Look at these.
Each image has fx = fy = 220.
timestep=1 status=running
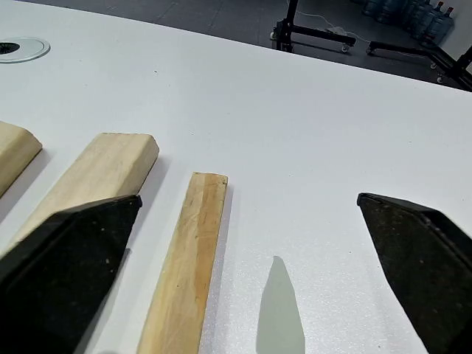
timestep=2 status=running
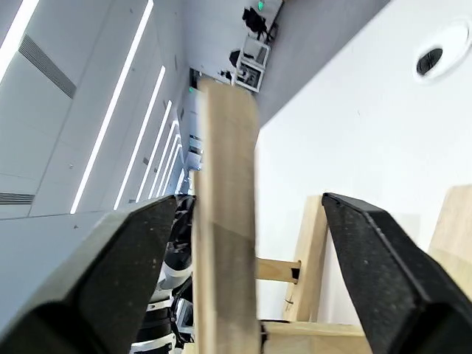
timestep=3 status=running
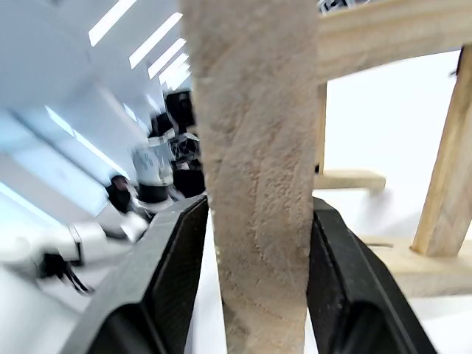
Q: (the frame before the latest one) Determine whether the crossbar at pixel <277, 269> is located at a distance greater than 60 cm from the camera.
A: no
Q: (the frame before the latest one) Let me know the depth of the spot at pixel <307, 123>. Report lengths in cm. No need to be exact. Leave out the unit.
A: 49
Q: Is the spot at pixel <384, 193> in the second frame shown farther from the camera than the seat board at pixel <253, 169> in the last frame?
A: yes
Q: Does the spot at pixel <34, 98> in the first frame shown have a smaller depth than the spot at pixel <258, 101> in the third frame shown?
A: no
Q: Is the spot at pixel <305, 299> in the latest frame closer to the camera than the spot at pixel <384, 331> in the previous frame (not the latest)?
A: no
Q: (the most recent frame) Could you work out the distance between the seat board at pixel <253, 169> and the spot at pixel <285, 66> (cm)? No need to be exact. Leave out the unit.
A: 3
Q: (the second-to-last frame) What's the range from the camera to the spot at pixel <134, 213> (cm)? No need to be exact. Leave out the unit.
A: 6
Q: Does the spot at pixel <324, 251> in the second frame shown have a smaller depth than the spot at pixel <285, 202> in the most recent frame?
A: no
